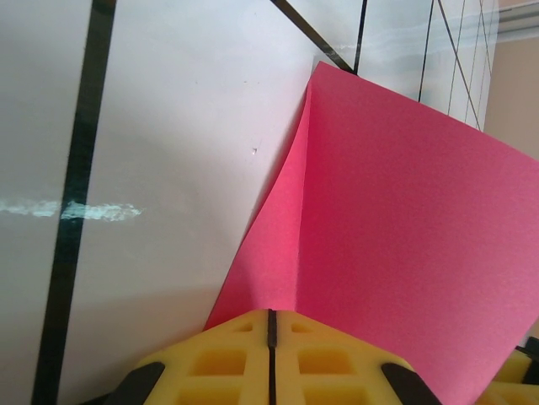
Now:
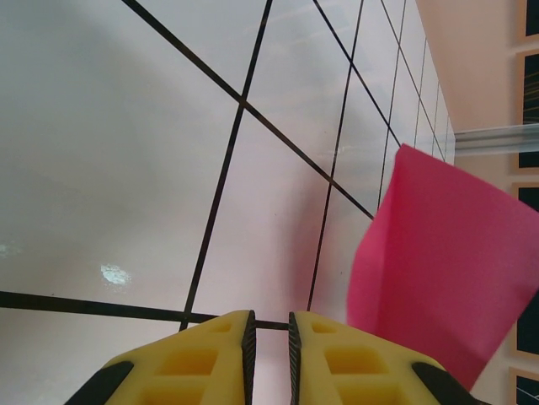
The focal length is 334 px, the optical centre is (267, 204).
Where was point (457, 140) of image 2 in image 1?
[501, 20]
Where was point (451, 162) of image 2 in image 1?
[493, 50]
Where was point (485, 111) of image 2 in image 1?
out of view
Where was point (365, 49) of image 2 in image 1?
out of view
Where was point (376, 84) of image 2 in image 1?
out of view
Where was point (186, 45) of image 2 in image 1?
out of view
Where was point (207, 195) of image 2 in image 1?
[45, 126]
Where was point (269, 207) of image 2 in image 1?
[240, 136]
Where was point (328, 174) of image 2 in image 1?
[350, 65]
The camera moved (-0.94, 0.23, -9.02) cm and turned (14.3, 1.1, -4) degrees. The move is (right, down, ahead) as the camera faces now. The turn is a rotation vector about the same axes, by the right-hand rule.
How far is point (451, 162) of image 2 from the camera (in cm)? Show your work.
Same point in image 1: (493, 50)
Lens distortion: small
Without the rotation = (493, 50) rotated by (-14.3, -1.1, 4) degrees = (475, 158)
Disparity in x = 475 − 451 = 24 px
Pixels from centre = 475 − 267 = 208 px
Depth = (focal length × move right − pixels from centre × move ahead) / disparity = (334 × (-0.94) − 208 × (-9.02)) / 24 = (-313.96 − (-1876.16)) / 24 = 1562.2 / 24 = 65.1 cm
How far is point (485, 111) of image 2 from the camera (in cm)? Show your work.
Same point in image 1: out of view, so can't triangulate
Depth ≈ 63.5 cm
